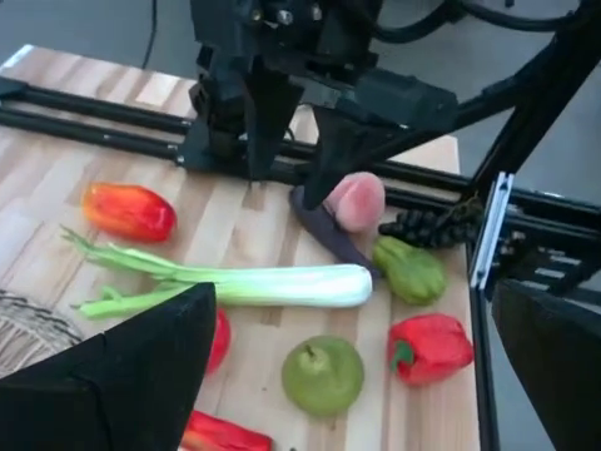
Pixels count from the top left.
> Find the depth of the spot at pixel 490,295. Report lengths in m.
0.525 m, roughly.
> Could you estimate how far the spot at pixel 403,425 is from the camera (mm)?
I'd say 414 mm.
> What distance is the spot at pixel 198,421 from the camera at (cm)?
37.2 cm.
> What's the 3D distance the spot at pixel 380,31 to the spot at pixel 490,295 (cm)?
About 41.2 cm.
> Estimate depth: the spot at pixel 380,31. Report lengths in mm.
232 mm.
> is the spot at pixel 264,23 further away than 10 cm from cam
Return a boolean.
True
